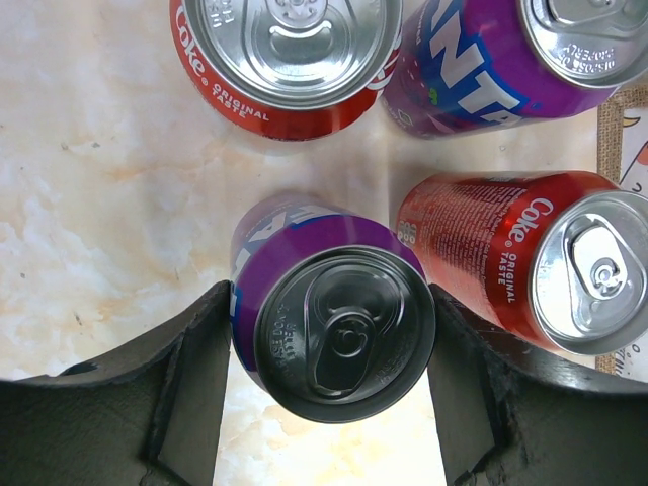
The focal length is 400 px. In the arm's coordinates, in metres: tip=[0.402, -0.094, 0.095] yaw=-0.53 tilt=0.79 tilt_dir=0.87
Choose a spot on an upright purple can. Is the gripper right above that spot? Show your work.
Upright purple can: at (339, 324)
Where the gripper would land: (331, 294)
Offset right in the picture ≈ -0.004 m
Offset up in the picture ≈ 0.000 m
Picture right, in the arm's axes = (cos(yaw), sin(yaw)) = (cos(-0.53), sin(-0.53)) = (0.863, -0.506)
Picture up, in the arm's axes = (-sin(yaw), cos(yaw)) = (0.506, 0.863)
Move = offset right * picture right + offset up * picture up = -0.004 * (0.863, -0.506) + 0.000 * (0.506, 0.863) = (-0.003, 0.002) m
Goal = tip + move = (0.402, -0.094) + (-0.003, 0.002) = (0.399, -0.092) m
Length of the move = sqrt((-0.003)^2 + 0.002^2) = 0.004 m
Lined up (within 0.02 m)? 0.004 < 0.02, so yes
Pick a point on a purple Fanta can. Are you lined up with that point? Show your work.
Purple Fanta can: at (506, 61)
Where the gripper would land: (331, 294)
Offset right in the picture ≈ 0.047 m
Offset up in the picture ≈ 0.076 m
Picture right, in the arm's axes = (cos(yaw), sin(yaw)) = (cos(-0.53), sin(-0.53)) = (0.863, -0.506)
Picture up, in the arm's axes = (-sin(yaw), cos(yaw)) = (0.506, 0.863)
Move = offset right * picture right + offset up * picture up = 0.047 * (0.863, -0.506) + 0.076 * (0.506, 0.863) = (0.079, 0.042) m
Goal = tip + move = (0.402, -0.094) + (0.079, 0.042) = (0.481, -0.052) m
Length of the move = sqrt(0.079^2 + 0.042^2) = 0.089 m
Lined up (within 0.02 m)? 0.089 >= 0.02, so no
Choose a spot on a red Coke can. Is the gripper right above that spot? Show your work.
Red Coke can: at (289, 52)
Where the gripper would land: (331, 294)
Offset right in the picture ≈ -0.018 m
Offset up in the picture ≈ 0.072 m
Picture right, in the arm's axes = (cos(yaw), sin(yaw)) = (cos(-0.53), sin(-0.53)) = (0.863, -0.506)
Picture up, in the arm's axes = (-sin(yaw), cos(yaw)) = (0.506, 0.863)
Move = offset right * picture right + offset up * picture up = -0.018 * (0.863, -0.506) + 0.072 * (0.506, 0.863) = (0.021, 0.071) m
Goal = tip + move = (0.402, -0.094) + (0.021, 0.071) = (0.423, -0.023) m
Length of the move = sqrt(0.021^2 + 0.071^2) = 0.074 m
Lined up (within 0.02 m)? 0.074 >= 0.02, so no
